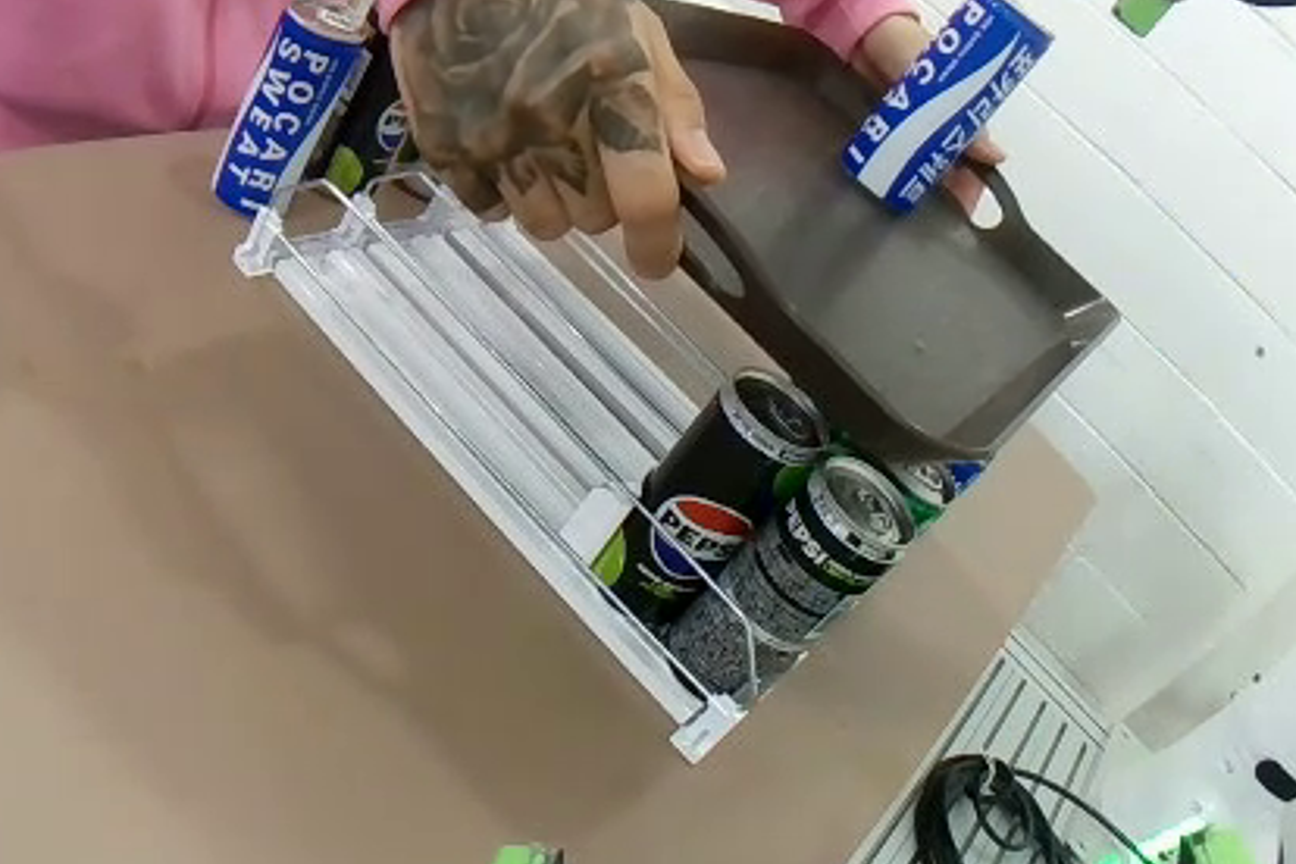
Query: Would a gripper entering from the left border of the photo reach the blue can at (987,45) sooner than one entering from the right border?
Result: no
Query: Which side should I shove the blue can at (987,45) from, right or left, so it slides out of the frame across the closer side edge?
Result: left
